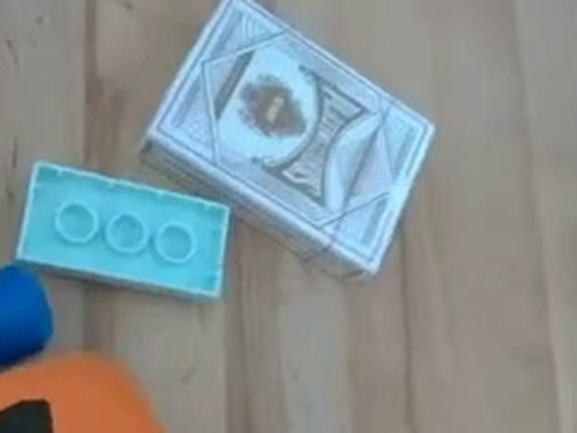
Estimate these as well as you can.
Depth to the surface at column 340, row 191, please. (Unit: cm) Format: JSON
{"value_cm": 27.3}

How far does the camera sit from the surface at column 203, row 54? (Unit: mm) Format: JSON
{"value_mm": 266}

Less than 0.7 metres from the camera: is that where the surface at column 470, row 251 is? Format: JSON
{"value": true}

